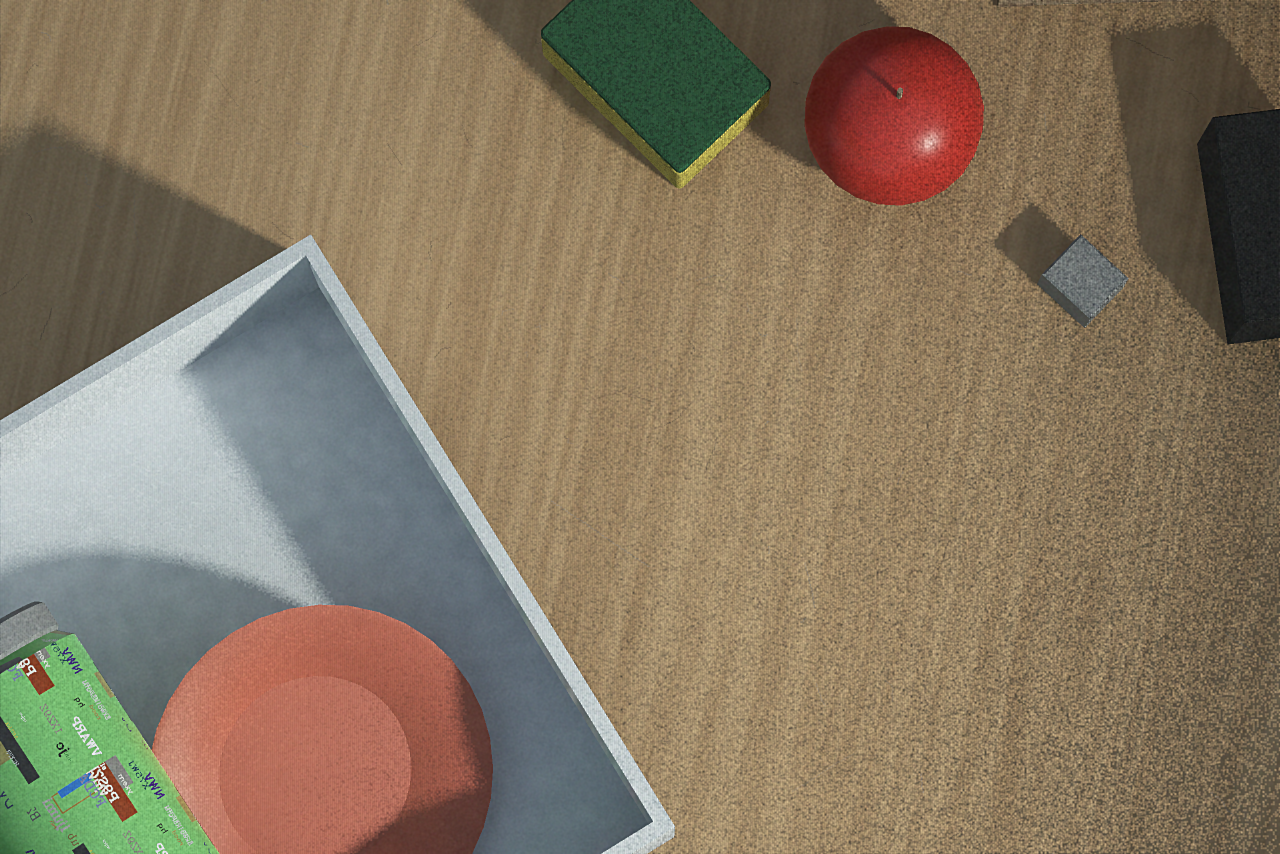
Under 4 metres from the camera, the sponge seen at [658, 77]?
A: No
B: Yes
B: Yes
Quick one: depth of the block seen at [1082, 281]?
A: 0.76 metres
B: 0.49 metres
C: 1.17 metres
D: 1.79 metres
D: 1.79 metres
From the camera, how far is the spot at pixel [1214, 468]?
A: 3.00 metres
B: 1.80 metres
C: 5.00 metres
B: 1.80 metres
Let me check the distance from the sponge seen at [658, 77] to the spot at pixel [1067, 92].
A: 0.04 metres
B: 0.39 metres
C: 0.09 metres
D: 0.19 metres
D: 0.19 metres
